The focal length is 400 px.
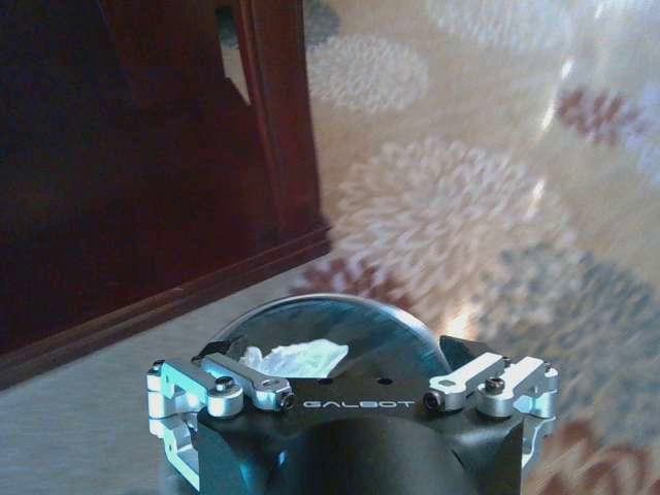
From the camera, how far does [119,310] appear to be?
1.767 ft

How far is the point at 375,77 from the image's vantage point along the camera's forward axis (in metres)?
0.980

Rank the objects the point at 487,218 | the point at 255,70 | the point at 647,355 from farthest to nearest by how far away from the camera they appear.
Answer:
the point at 487,218
the point at 647,355
the point at 255,70

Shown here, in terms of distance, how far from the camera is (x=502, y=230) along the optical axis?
733 millimetres

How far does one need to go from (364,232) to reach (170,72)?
18.26 inches

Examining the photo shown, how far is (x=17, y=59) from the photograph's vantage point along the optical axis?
2.011ft

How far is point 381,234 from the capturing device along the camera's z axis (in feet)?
2.346

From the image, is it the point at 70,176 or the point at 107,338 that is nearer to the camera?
the point at 107,338

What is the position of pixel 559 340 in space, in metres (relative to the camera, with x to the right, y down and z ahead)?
(0.361, 0.140, 0.615)

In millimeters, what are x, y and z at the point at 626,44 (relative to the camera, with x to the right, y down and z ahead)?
(846, -577, 1122)

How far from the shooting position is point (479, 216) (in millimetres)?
750

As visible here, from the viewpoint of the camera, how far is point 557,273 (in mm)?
685

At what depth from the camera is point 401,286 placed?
25.97 inches

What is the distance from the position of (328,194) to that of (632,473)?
60.9 centimetres

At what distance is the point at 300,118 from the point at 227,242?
0.220 m

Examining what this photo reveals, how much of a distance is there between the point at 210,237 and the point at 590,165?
0.781 metres

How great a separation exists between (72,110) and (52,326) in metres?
0.396

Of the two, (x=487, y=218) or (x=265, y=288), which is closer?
(x=265, y=288)

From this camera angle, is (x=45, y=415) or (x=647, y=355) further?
(x=647, y=355)

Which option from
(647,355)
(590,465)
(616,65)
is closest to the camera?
(590,465)

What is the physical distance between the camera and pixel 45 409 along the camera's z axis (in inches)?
20.67

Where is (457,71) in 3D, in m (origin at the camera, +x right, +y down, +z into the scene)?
(0.334, -0.452, 1.012)

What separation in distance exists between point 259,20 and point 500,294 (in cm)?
53.2
